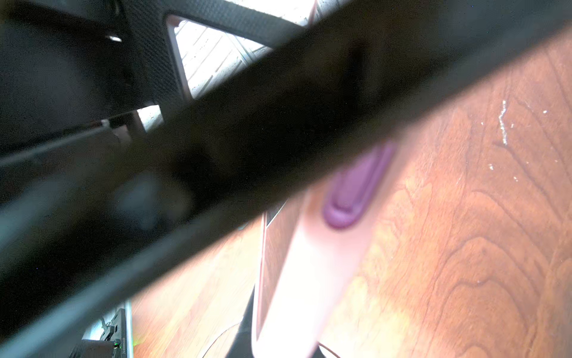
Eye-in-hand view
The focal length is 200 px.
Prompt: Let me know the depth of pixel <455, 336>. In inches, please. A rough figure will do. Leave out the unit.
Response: 6

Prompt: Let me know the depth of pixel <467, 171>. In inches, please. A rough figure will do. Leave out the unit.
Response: 8

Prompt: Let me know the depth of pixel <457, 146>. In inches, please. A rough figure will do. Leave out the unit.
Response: 8

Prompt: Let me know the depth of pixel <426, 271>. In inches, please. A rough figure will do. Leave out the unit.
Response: 7

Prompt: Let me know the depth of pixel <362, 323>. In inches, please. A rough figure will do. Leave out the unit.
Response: 7

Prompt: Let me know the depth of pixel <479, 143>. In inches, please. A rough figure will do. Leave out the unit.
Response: 8

